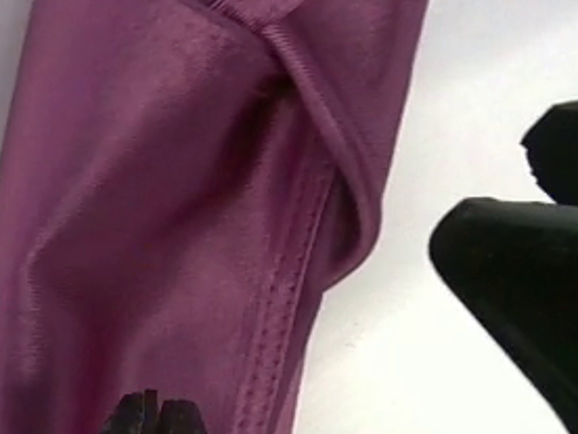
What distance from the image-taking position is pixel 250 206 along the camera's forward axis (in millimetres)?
158

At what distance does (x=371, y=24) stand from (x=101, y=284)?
66 mm

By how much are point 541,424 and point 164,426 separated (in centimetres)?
20.4

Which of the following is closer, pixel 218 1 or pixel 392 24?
pixel 218 1

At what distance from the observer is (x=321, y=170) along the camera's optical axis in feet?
0.526

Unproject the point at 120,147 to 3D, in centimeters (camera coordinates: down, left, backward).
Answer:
(-1.1, 2.7, -13.3)

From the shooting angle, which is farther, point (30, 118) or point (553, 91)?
point (553, 91)

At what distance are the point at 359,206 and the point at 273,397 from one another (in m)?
0.043

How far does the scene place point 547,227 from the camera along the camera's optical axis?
0.360 feet

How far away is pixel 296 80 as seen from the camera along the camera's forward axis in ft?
0.469

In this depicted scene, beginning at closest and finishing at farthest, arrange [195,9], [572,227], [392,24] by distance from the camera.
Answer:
[572,227] → [195,9] → [392,24]

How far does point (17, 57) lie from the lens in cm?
14.3

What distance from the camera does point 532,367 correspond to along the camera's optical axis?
0.385 feet

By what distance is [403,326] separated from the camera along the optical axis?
0.229 metres

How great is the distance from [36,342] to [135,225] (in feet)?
0.088

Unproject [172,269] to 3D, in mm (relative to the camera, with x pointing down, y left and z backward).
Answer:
(10, 22, -155)

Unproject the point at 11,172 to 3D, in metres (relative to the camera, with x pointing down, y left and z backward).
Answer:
(-0.007, 0.047, -0.135)

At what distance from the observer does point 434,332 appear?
0.238m

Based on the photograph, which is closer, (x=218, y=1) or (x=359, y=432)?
(x=218, y=1)

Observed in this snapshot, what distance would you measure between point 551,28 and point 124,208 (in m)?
0.137

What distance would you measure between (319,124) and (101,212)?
1.63 inches

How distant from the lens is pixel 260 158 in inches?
6.12

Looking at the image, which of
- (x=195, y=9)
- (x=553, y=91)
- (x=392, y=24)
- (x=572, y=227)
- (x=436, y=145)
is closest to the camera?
(x=572, y=227)
